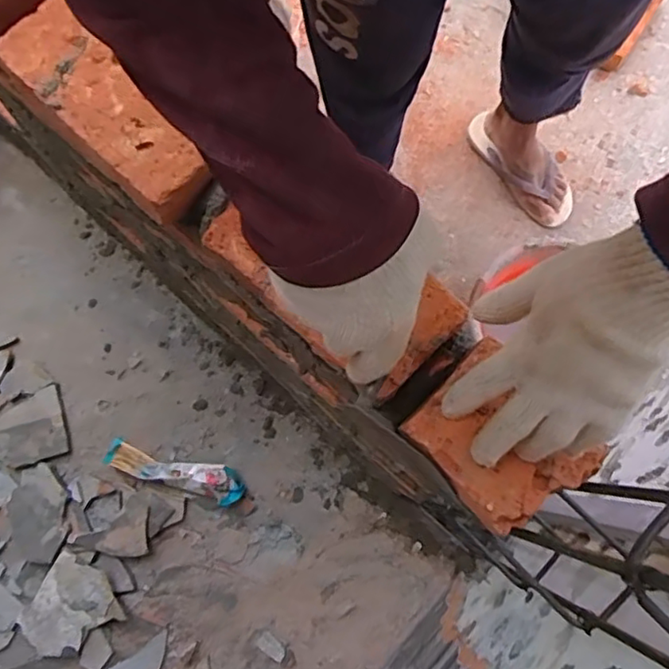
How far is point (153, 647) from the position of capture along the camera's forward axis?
0.970m

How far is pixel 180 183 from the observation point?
0.486m

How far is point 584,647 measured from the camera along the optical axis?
1.917ft

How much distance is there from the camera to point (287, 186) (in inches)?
11.16

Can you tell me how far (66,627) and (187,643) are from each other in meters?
0.186

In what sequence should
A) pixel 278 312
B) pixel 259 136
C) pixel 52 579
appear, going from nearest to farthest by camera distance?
pixel 259 136, pixel 278 312, pixel 52 579

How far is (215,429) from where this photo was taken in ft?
3.464

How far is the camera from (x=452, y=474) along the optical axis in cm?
44.4

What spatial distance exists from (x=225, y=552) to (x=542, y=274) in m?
0.798

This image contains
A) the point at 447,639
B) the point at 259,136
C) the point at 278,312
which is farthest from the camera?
the point at 447,639

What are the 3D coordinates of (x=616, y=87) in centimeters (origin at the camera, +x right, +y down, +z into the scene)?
(55.8, -49.0, 123.9)

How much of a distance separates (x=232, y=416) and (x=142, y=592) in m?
0.314

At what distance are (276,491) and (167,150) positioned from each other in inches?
27.11

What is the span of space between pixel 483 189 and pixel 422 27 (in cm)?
55.3

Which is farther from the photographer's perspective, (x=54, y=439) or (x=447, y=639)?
(x=54, y=439)

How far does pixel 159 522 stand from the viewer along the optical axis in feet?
3.296

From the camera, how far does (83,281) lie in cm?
110.5

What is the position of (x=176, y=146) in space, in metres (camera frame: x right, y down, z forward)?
(-0.125, -0.149, 0.489)

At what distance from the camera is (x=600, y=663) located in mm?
547

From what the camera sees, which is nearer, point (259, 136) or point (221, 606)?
point (259, 136)

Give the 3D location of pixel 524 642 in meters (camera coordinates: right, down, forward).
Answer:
(0.210, 0.340, 0.687)

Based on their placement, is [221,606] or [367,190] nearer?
[367,190]

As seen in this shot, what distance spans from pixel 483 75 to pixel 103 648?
122.7 cm
